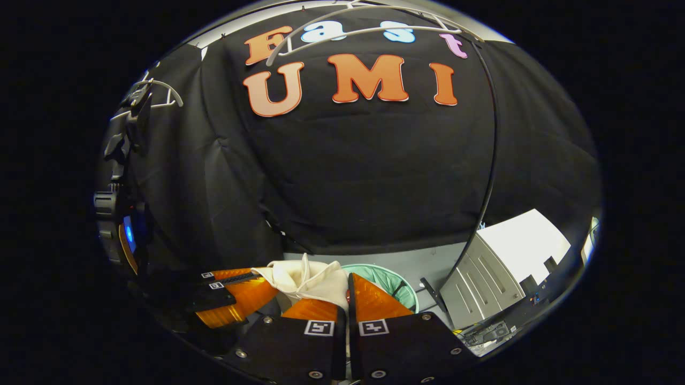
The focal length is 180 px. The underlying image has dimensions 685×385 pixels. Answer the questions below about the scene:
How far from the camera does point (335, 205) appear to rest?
101.3cm

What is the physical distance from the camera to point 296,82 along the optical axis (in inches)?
24.37

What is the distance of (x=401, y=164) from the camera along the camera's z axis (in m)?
0.869

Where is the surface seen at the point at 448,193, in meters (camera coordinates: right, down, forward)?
(0.667, -0.020, 0.950)

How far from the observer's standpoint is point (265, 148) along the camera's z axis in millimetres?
800

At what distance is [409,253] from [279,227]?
91.8 cm

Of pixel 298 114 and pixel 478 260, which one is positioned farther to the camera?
pixel 298 114

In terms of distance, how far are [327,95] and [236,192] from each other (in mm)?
758

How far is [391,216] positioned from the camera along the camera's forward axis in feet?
3.398

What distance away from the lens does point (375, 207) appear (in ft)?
3.299

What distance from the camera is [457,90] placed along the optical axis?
621 mm

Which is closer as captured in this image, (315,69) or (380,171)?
(315,69)

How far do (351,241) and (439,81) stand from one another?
50.46 inches

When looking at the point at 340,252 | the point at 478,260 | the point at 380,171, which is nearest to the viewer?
the point at 478,260

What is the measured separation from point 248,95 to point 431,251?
1573mm

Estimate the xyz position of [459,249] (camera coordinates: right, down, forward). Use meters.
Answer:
(0.883, 0.461, 1.025)

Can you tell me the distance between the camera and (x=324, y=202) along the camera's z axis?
1.002 metres
